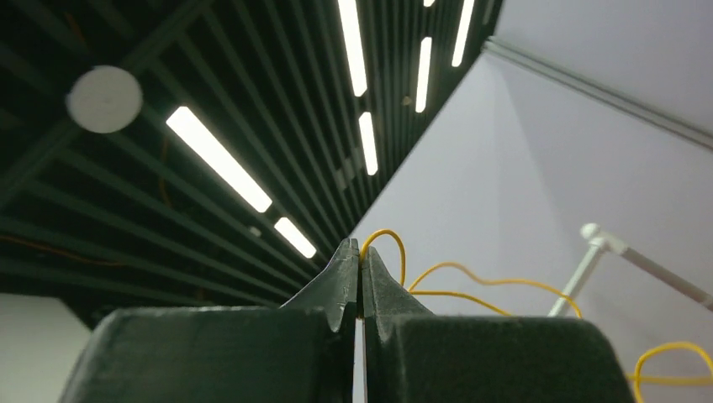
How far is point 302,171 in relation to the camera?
8.945ft

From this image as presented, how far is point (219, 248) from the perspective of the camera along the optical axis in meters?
2.489

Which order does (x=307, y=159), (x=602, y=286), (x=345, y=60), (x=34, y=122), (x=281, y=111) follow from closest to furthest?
(x=602, y=286)
(x=34, y=122)
(x=281, y=111)
(x=345, y=60)
(x=307, y=159)

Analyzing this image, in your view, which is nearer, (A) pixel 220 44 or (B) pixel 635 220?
(B) pixel 635 220

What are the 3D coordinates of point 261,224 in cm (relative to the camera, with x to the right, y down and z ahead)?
(-75.7, 14.4, 270.0)

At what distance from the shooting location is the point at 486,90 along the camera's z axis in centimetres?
92.9

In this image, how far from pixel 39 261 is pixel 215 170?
903mm

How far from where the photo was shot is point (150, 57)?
145.2cm

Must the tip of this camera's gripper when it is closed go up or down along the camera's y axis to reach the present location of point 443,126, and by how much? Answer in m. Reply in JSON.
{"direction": "up", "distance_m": 0.215}

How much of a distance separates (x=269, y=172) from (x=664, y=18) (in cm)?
216.3

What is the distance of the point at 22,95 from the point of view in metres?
1.236

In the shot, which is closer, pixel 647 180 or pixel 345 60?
pixel 647 180

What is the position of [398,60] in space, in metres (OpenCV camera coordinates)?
(0.290, -1.170, 2.915)

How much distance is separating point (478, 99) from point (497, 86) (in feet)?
0.207

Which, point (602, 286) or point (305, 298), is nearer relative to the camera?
point (305, 298)

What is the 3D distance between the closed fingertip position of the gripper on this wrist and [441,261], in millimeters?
670

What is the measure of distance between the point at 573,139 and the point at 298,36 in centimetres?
169.1

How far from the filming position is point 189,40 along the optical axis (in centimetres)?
159.8

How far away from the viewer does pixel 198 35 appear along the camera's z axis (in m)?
1.628

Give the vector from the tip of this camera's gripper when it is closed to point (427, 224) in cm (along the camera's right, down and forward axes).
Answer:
(14.6, 2.5, 67.2)

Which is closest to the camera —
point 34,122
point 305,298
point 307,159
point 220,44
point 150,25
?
point 305,298

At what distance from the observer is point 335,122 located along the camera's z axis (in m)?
2.724

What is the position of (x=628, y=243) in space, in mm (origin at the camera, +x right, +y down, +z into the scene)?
(565, 81, 763)

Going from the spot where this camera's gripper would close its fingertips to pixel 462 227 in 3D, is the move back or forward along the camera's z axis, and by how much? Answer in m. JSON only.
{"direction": "forward", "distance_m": 0.662}

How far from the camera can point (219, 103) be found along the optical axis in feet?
6.214

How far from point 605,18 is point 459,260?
59.2 cm

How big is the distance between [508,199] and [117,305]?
2.218 m
